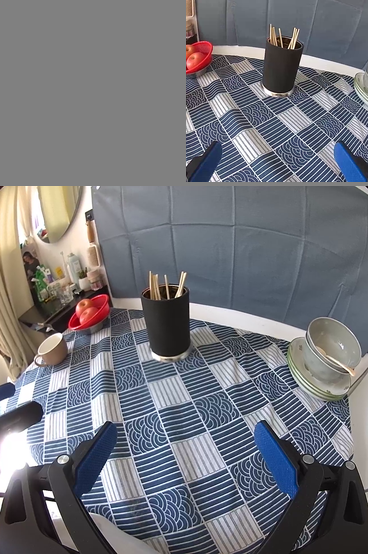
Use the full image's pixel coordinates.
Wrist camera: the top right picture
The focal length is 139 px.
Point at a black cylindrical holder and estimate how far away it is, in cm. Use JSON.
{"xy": [281, 67], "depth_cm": 37.1}
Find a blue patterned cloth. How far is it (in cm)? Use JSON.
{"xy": [255, 128], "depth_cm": 35.4}
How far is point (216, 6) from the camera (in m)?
0.498
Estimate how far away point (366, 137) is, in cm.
37.2
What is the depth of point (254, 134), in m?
0.340
